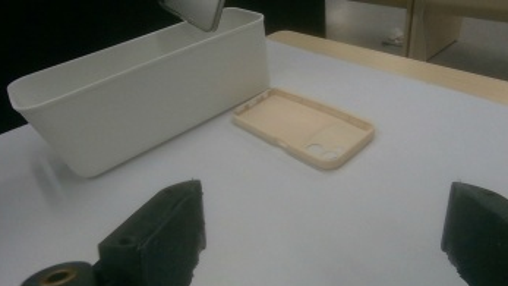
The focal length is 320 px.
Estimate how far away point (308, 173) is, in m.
0.312
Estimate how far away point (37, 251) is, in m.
0.281
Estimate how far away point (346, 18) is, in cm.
265.1
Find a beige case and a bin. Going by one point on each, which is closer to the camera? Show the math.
Beige case: at (303, 128), depth ≈ 36.9 cm
Bin: at (147, 88), depth ≈ 33.3 cm
Compare the depths: 33.3 < 36.9
Answer: bin
